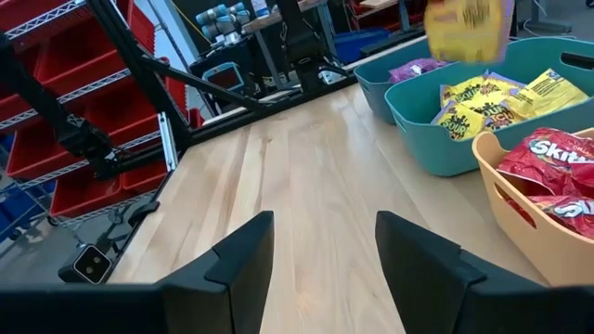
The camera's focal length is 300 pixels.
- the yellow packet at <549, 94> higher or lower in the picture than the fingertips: higher
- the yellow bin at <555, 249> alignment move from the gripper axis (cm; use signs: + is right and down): [14.1, 5.0]
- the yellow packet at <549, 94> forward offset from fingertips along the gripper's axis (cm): 23.0
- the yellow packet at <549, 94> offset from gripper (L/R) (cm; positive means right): 25.8
